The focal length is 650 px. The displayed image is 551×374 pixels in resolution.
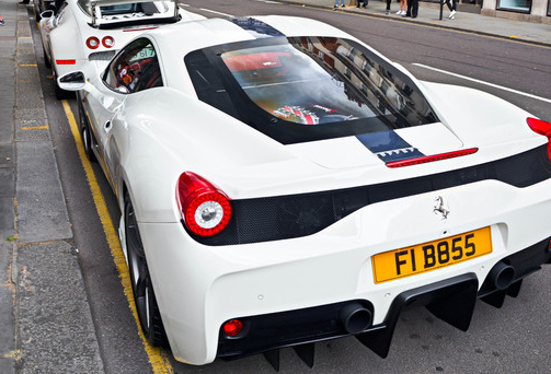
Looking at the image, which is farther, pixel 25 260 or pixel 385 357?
pixel 25 260

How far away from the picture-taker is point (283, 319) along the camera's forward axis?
105 inches

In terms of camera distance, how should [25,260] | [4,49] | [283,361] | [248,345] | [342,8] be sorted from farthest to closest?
[342,8] → [4,49] → [25,260] → [283,361] → [248,345]

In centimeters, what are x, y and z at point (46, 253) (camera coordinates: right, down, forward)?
(-152, 44, 436)

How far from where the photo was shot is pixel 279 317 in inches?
104

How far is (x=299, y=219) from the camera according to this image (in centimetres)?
262

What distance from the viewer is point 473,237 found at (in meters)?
2.88

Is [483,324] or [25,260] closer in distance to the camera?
[483,324]

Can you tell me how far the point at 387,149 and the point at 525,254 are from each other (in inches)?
34.9

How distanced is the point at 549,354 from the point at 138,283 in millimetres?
2085

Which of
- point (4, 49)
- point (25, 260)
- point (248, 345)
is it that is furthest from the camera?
point (4, 49)

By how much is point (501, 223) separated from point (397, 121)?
715 millimetres

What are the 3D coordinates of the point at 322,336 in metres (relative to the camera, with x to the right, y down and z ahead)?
(0.20, 0.63, 2.75)

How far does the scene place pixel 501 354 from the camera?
322 cm

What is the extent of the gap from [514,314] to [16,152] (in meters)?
5.08

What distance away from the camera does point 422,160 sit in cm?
280

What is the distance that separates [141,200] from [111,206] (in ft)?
8.00

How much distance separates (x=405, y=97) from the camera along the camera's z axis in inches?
141

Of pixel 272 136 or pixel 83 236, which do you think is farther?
pixel 83 236

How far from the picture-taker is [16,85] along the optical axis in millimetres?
10027

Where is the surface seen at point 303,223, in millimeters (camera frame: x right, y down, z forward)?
(115, 147, 2617)

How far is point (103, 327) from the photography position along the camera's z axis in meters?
3.53

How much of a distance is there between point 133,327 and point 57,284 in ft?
2.30
